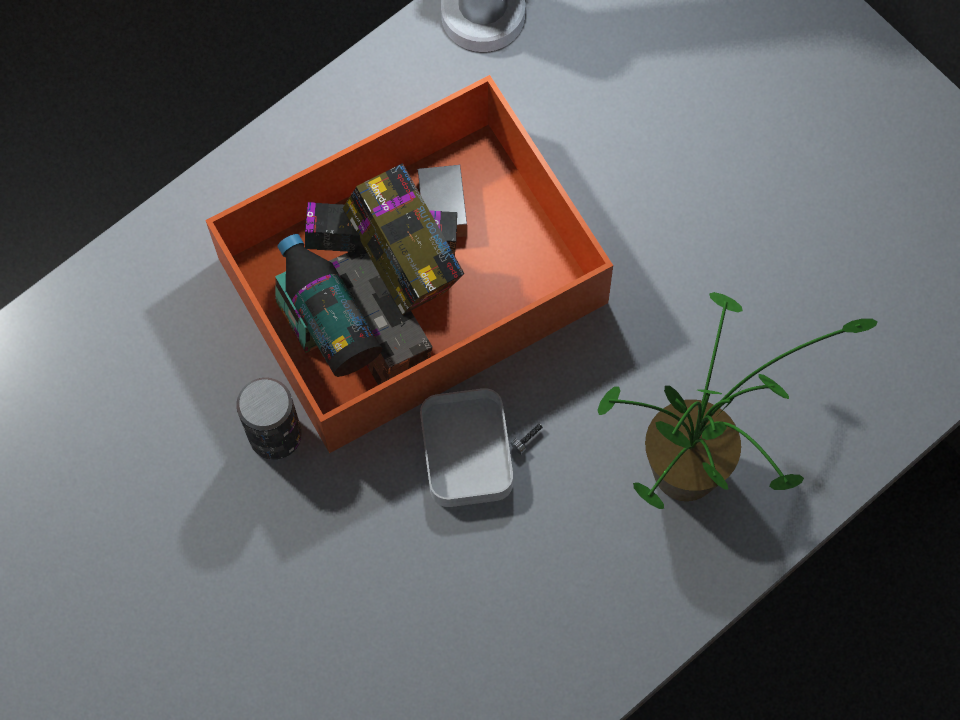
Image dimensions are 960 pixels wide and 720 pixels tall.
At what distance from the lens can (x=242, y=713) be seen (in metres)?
2.288

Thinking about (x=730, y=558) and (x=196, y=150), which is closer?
(x=730, y=558)

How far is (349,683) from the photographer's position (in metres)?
2.298

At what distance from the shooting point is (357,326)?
230.8 cm

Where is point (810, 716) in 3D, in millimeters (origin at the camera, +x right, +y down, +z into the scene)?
(541, 584, 3194)

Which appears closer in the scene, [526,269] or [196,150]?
[526,269]

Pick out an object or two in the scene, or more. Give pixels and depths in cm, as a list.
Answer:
- bottle (327,309): 230.9 cm

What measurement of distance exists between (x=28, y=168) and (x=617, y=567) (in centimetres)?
167.9

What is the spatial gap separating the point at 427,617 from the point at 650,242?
1.844 feet

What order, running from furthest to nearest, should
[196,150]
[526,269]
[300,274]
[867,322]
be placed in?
[196,150] → [526,269] → [300,274] → [867,322]

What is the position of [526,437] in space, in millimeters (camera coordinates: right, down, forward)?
(57, 95, 2389)

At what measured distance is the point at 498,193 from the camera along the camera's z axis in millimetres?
2516

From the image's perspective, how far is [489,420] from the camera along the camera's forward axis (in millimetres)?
2408

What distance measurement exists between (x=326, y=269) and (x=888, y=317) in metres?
0.710

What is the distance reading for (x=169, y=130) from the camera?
11.761 feet

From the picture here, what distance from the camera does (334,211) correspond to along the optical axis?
2.377 metres

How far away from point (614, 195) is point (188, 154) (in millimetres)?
1277

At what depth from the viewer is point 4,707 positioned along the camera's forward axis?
2293 millimetres
